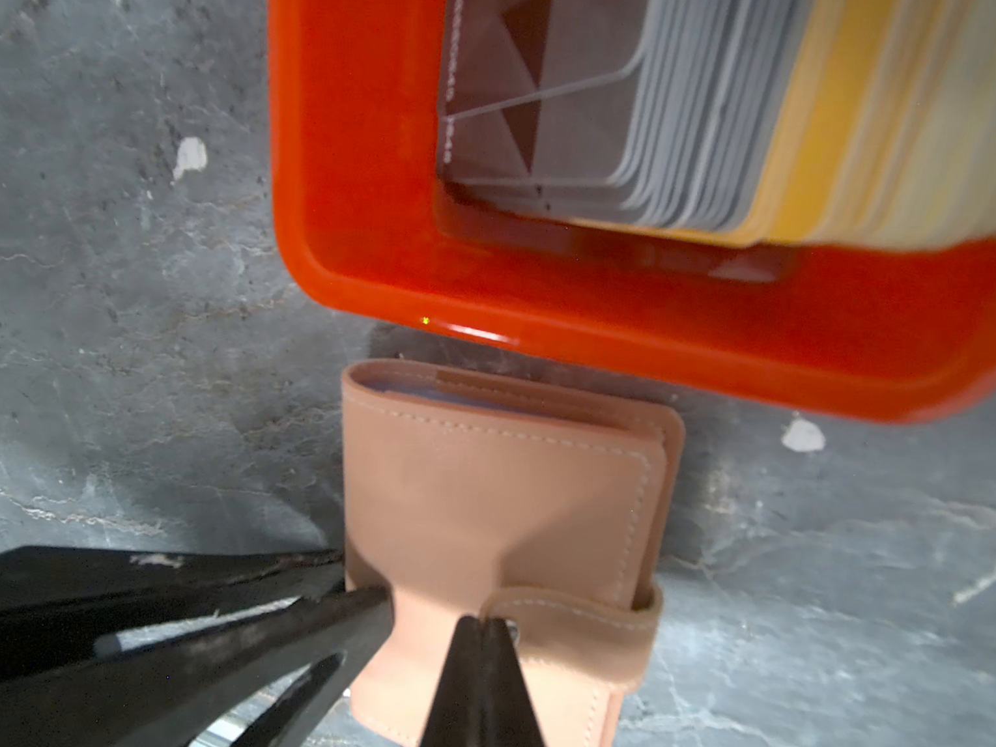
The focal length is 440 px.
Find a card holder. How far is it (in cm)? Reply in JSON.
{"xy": [511, 480], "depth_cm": 9.2}
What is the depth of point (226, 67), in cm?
10.5
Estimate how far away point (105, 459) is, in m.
0.157
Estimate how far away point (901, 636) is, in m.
0.097
